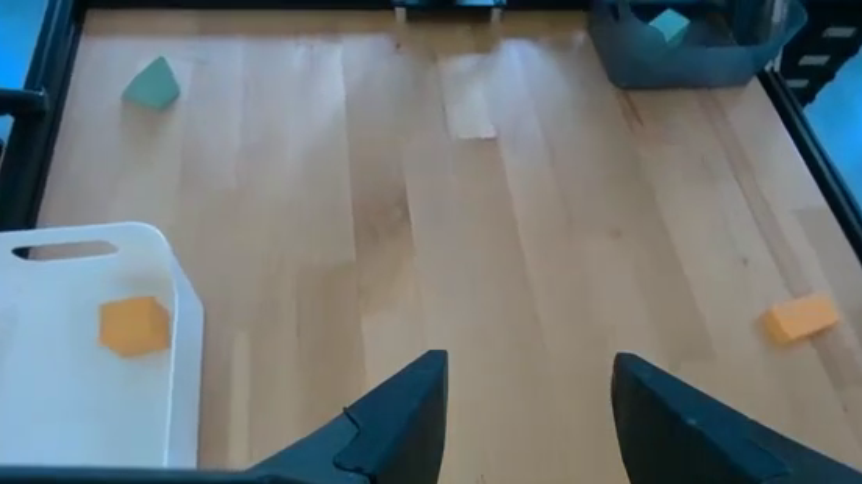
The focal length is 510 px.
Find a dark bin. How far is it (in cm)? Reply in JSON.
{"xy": [739, 30], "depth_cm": 60.3}
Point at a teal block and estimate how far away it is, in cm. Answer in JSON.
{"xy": [153, 88], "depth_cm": 46.4}
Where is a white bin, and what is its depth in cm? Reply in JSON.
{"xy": [83, 406], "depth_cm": 34.3}
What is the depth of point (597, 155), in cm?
50.7
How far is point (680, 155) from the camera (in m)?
0.522
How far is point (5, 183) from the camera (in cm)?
40.2
